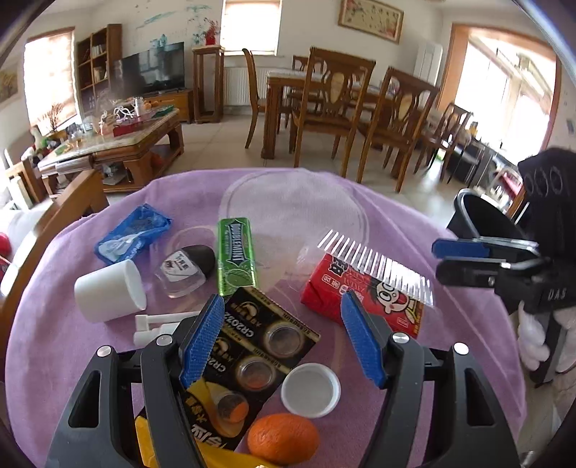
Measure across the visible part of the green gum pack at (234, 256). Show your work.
True size ~ 2.9 cm
Endpoints: (217, 258), (254, 255)
Apparent size = sqrt((254 - 217)**2 + (258 - 255)**2) = 37 px
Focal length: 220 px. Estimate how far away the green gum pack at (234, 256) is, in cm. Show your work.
Distance from the camera = focal length * true size / apparent size = 220 * 2.9 / 37 = 17.2 cm
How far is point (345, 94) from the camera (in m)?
1.20
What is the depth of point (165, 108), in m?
1.44
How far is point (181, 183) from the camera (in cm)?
23.5
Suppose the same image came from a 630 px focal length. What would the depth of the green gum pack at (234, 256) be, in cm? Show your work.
Distance from the camera = focal length * true size / apparent size = 630 * 2.9 / 37 = 49.4 cm
